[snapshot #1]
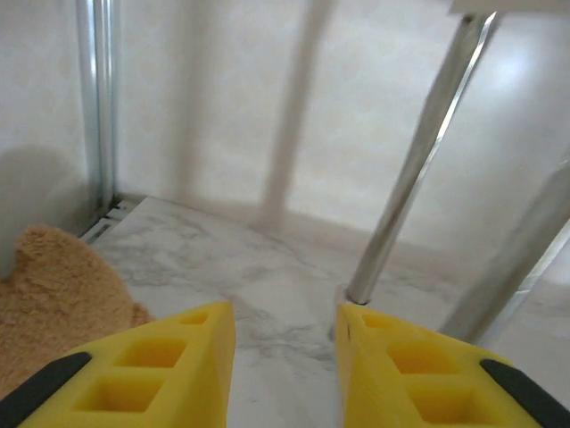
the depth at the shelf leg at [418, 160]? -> 0.279 m.
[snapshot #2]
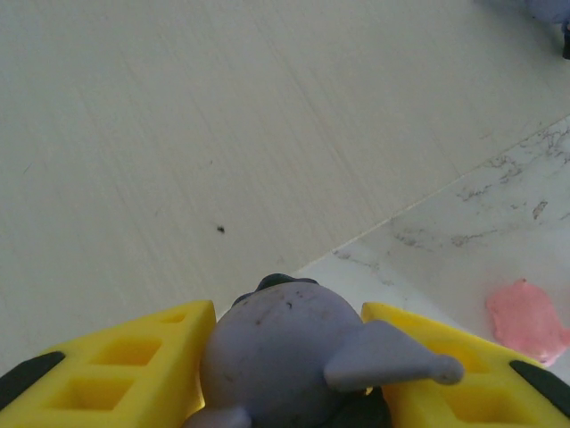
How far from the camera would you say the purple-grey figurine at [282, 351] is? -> 0.066 m.
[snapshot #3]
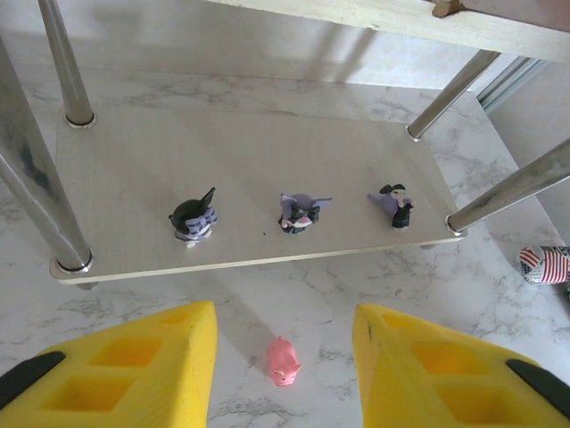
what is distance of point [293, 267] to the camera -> 0.449 m.
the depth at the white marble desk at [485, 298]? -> 0.532 m.
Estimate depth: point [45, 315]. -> 0.337 m.
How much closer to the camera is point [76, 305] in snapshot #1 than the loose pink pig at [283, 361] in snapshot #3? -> 0.119 m.
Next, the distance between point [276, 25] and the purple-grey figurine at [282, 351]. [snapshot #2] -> 0.136 m.
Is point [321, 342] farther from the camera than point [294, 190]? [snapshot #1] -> No.
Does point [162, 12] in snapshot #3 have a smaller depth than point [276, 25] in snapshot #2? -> No.
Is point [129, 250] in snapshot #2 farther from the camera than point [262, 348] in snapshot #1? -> No.
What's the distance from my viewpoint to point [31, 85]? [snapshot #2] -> 0.136 m.
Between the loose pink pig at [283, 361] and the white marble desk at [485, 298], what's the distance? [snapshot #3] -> 0.350 m.
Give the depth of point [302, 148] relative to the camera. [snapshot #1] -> 0.486 m.
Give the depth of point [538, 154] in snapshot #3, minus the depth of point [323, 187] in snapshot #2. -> 0.591 m.
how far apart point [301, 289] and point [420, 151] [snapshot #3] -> 0.282 m.
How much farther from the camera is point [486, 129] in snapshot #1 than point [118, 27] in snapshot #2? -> 0.293 m.
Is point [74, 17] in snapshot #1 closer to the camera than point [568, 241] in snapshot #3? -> Yes.
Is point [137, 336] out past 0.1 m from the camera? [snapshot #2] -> No.
